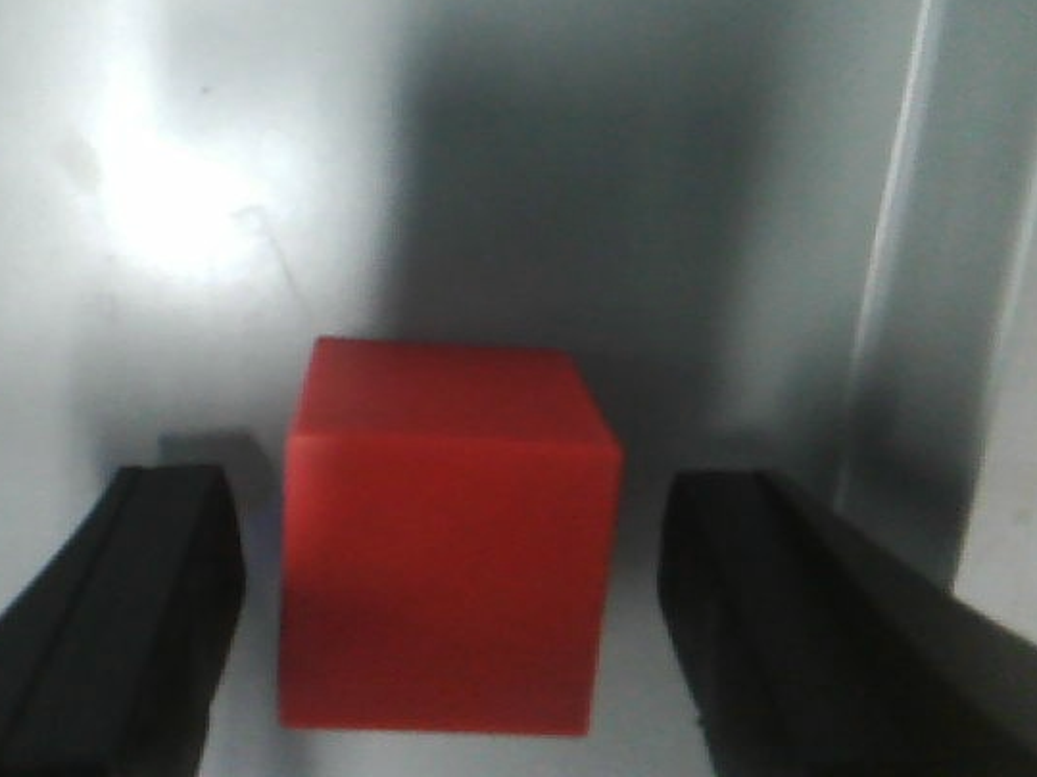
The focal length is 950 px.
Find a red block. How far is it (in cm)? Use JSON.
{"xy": [454, 470], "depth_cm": 9.3}
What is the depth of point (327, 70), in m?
0.119
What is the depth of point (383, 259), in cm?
12.5
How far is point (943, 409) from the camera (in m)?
0.130
